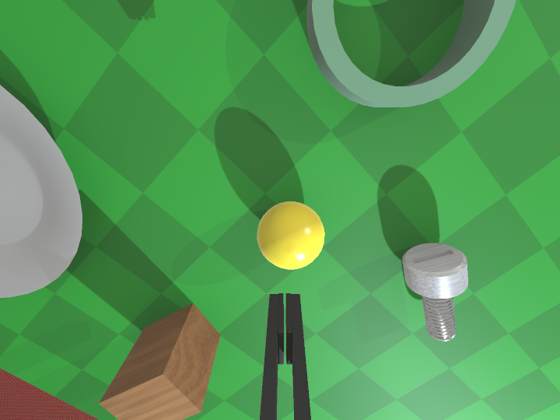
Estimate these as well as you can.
[request] Is the ball @ (290, 235) nearer the camera than the spot at pixel (61, 291) is? Yes or no?
[reply] Yes
[request] Tell me the distance from the camera to the block @ (166, 369). (in inches) Reply in plain English.
[reply] The image puts the block @ (166, 369) at a depth of 6.3 inches.
[request] If I'm looking through this camera, how far away is the spot at pixel (148, 120)? (in inches) Reply in plain English.
[reply] The spot at pixel (148, 120) sits 6.5 inches from the camera.
[request] Given 3.7 inches, is the bolt @ (436, 281) nearer the camera than that? Yes or no?
[reply] No
[request] Need to know if the spot at pixel (167, 357) is further from the camera than the spot at pixel (328, 274). Yes or no?
[reply] No
[request] Which lies at a shorter distance from the camera: the spot at pixel (211, 14) or the spot at pixel (52, 204)? Reply in plain English.
[reply] Between the spot at pixel (211, 14) and the spot at pixel (52, 204), the one that comes first in depth is the spot at pixel (211, 14).
[request] how far is the ball @ (290, 235) from the block @ (166, 369) in real life
(in inches) Reply in plain English.
[reply] distance from the block @ (166, 369) to the ball @ (290, 235) is roughly 4.4 inches
